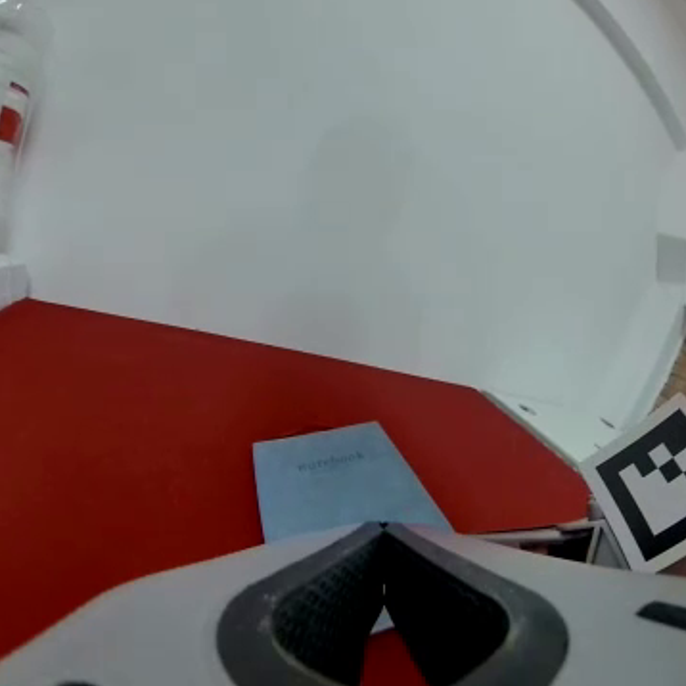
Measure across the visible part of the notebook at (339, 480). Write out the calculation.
Real size ~ 15.7 cm
Edges: (256, 485), (415, 476)
Apparent size = sqrt((415 - 256)**2 + (485 - 476)**2) = 159 px
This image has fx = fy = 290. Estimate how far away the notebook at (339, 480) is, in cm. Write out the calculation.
Depth = focal length * real size / apparent size = 290 * 15.7 / 159 = 28.6 cm
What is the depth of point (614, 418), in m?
1.19
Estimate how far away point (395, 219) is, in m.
0.58
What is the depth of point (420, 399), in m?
0.63
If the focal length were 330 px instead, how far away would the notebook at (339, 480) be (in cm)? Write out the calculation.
Depth = focal length * real size / apparent size = 330 * 15.7 / 159 = 32.6 cm
